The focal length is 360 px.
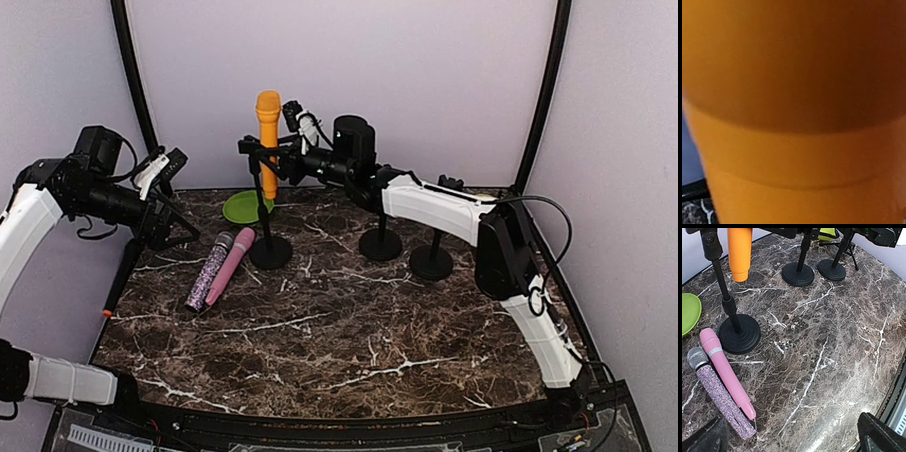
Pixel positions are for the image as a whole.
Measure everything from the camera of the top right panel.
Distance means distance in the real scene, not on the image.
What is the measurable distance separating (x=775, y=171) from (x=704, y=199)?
1.805ft

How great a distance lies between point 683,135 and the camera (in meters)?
0.57

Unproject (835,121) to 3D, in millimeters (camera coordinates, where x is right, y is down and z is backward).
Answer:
(5, 1, -46)

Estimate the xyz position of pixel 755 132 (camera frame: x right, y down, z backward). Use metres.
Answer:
(-0.005, 0.003, -0.048)

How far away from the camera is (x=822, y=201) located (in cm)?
5.3

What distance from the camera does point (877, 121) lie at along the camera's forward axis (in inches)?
1.86

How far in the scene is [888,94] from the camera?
45 millimetres

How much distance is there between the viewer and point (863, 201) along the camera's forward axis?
0.179 feet

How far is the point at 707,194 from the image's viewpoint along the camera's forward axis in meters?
0.58

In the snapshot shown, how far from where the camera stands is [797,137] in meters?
0.05

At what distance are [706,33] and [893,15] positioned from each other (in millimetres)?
22

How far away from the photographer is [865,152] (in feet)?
0.16

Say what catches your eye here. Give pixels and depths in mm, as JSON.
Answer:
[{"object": "microphone", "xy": [811, 66], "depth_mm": 41}]
